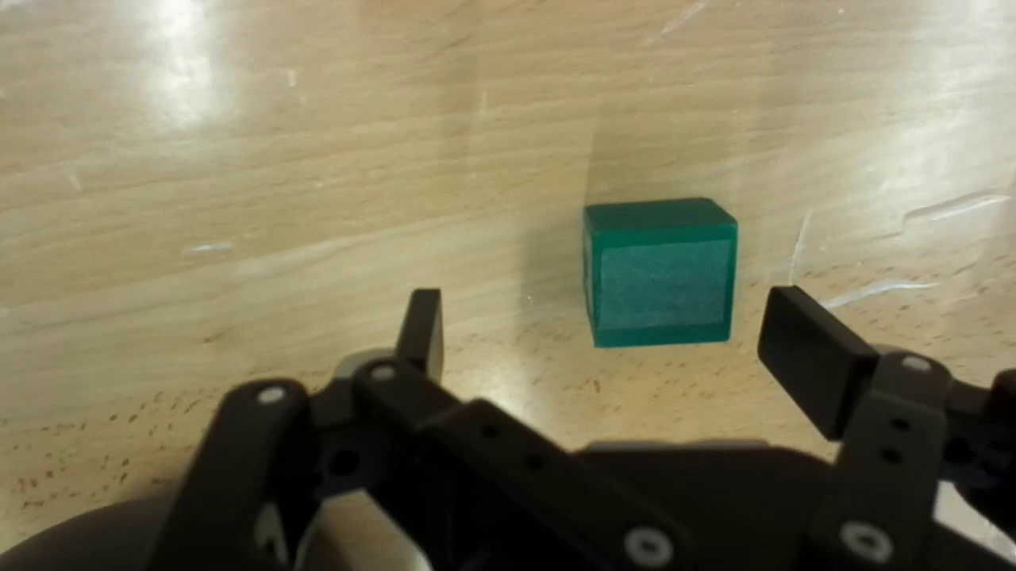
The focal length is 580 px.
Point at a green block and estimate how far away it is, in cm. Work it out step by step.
Pixel: (661, 244)
Endpoints: (584, 276), (735, 268)
Apparent size = √((735 − 584)² + (276 − 268)²) = 151 px
Real size ≈ 3.9 cm
Distance from the camera = focal length × real size ÷ apparent size = 580 × 3.9 ÷ 151 = 15.0 cm
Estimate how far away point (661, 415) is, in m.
0.207
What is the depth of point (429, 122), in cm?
17.1
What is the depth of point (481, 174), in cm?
17.6
